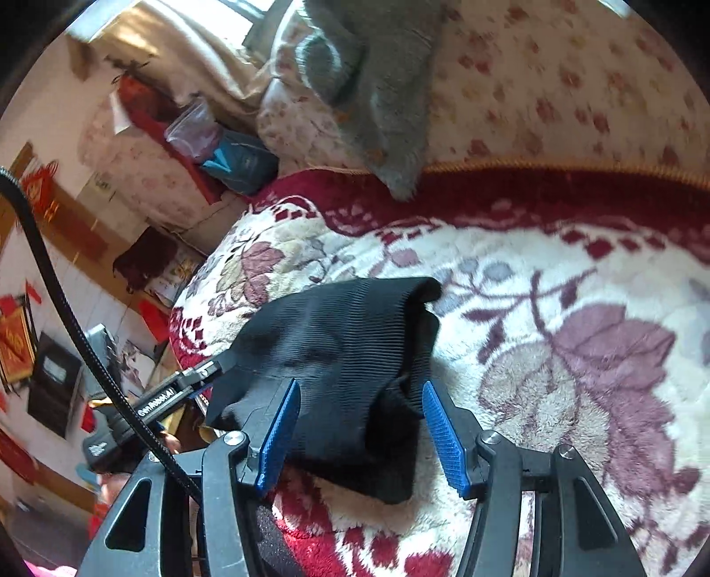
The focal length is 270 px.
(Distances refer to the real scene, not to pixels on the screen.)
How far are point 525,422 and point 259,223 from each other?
57.0cm

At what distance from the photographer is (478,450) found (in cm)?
7.2

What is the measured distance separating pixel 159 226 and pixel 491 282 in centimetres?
150.8

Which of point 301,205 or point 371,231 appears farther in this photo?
point 301,205

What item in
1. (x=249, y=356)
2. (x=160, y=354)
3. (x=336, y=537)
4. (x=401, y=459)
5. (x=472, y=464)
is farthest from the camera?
(x=160, y=354)

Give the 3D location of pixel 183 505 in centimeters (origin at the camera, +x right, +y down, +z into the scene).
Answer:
(-5.5, 6.0, 5.8)

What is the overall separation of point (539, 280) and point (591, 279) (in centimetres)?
4.6

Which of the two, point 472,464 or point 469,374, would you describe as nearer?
point 472,464

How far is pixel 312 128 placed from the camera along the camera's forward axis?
0.501 metres

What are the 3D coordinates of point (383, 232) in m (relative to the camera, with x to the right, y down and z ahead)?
(0.041, -0.129, 0.413)

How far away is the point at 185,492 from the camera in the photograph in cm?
6.0

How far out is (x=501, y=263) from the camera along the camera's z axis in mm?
218

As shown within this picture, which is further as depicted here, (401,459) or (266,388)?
(266,388)

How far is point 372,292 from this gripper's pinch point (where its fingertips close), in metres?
0.067

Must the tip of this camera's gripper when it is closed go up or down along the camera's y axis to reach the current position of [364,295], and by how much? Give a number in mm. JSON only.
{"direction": "up", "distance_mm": 49}

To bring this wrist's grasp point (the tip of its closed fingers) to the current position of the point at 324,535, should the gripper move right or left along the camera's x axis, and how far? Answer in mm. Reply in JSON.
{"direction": "left", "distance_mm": 27}

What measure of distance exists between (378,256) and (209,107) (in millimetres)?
868

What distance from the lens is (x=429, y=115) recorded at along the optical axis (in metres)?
0.306

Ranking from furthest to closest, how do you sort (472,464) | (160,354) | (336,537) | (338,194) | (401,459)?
(160,354) → (338,194) → (336,537) → (401,459) → (472,464)

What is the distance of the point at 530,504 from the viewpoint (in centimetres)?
10.0

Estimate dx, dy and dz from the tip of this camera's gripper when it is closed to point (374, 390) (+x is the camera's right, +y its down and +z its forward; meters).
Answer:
(0.008, 0.001, 0.005)

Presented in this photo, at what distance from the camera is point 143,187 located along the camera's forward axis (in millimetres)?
1041

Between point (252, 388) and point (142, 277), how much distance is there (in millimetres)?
1290

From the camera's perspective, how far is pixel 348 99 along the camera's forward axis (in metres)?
0.364

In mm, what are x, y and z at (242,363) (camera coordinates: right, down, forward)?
(-120, 50, 267)

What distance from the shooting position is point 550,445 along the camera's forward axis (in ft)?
0.359

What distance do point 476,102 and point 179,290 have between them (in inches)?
58.24
